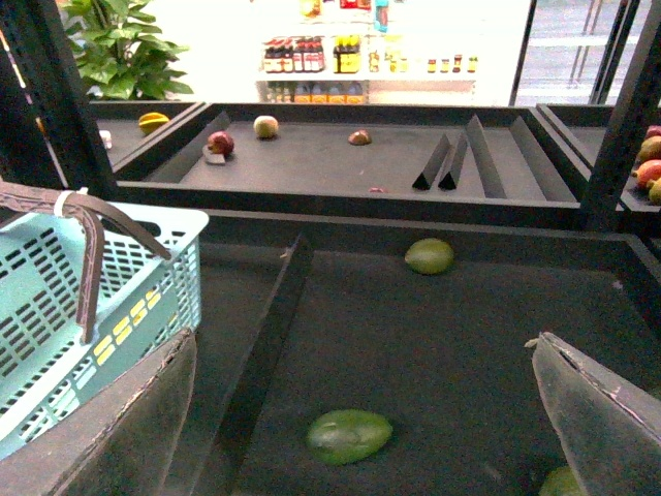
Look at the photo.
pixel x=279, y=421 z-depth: 534 millimetres
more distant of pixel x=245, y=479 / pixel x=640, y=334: Pixel x=640, y=334
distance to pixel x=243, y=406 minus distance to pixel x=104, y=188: -452 millimetres
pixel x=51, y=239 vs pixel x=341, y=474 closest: Pixel x=341, y=474
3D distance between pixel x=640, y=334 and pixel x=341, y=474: 525 millimetres
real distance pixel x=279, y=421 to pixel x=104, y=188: 728 millimetres
